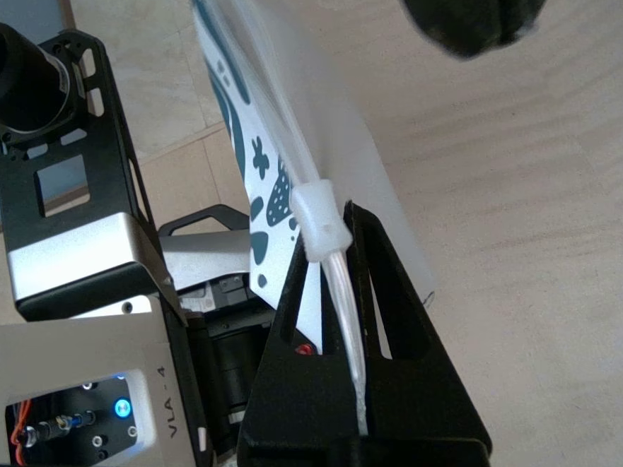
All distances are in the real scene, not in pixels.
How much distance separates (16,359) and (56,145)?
0.976ft

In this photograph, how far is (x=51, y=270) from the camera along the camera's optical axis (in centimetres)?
44.8

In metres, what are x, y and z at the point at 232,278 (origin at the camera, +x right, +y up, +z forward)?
(-0.144, -0.082, 0.827)

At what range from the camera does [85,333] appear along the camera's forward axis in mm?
330

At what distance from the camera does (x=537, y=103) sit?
0.711ft

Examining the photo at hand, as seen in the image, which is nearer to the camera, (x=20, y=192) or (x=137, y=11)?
(x=20, y=192)

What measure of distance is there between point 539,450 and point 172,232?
784 mm

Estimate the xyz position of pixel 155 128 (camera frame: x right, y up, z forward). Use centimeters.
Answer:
(-42.1, 28.4, 121.3)

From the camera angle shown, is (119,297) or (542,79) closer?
(542,79)

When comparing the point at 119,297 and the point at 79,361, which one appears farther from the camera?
the point at 119,297

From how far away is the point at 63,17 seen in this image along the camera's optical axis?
1.335 meters

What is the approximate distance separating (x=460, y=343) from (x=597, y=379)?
5.4 centimetres

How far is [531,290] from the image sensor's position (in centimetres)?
20.1

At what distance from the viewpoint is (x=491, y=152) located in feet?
0.712

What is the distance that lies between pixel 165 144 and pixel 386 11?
104.9 centimetres

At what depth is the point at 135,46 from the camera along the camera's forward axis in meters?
1.282

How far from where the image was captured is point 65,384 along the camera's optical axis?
29.6cm
